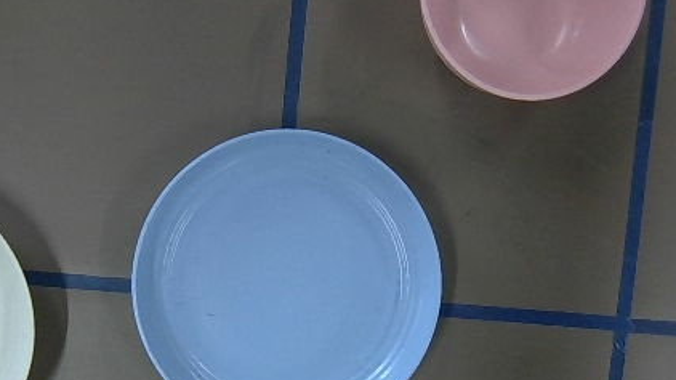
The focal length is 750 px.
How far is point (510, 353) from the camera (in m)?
0.515
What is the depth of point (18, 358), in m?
0.488
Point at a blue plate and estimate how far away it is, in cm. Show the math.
Location: (287, 276)
Opposite edges: (133, 283), (439, 283)
Span in pixels = 439 - 133 = 306 px
Physical span ≈ 20.1 cm
Distance = focal length · physical span / span in pixels = 750 · 20.1 / 306 = 49.3 cm
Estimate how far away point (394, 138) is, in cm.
50.1
